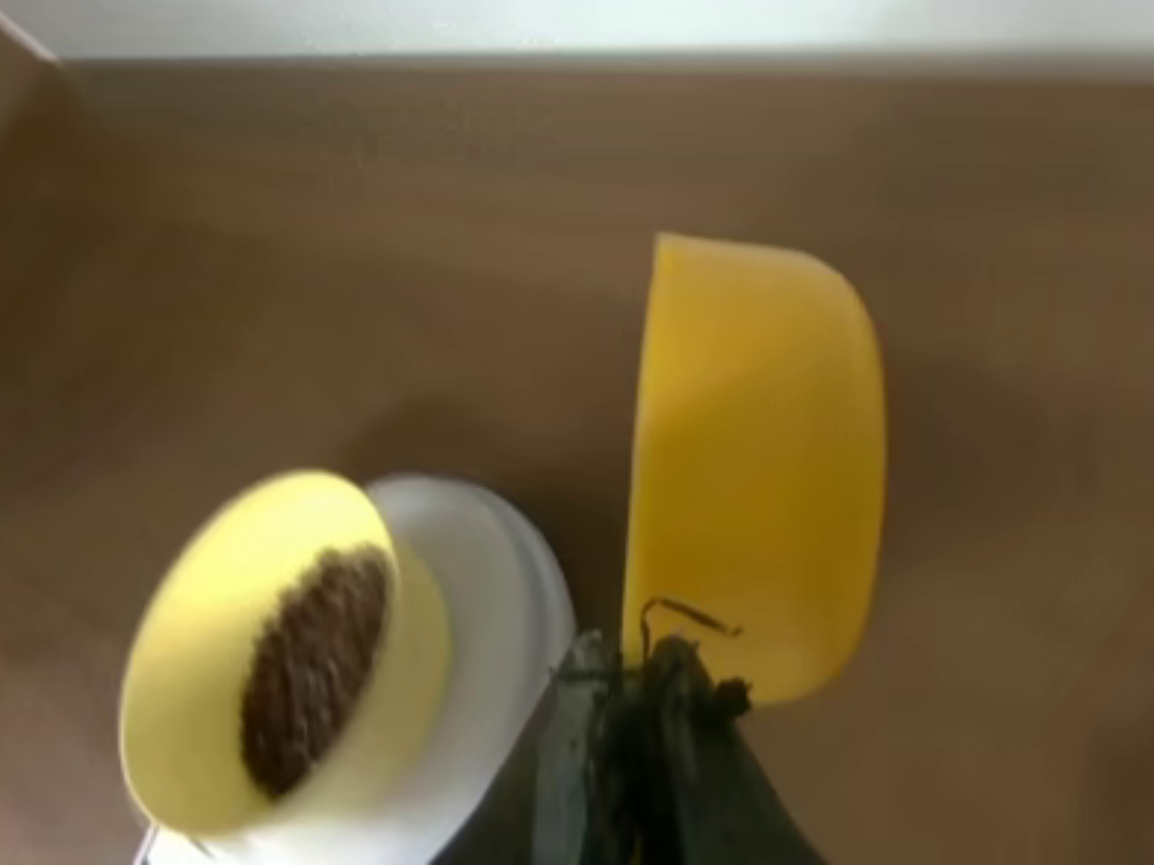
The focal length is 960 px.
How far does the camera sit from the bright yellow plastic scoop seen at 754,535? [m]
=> about 0.105m
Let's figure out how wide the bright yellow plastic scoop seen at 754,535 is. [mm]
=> about 29mm
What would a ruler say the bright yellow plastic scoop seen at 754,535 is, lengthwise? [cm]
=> about 5.3cm
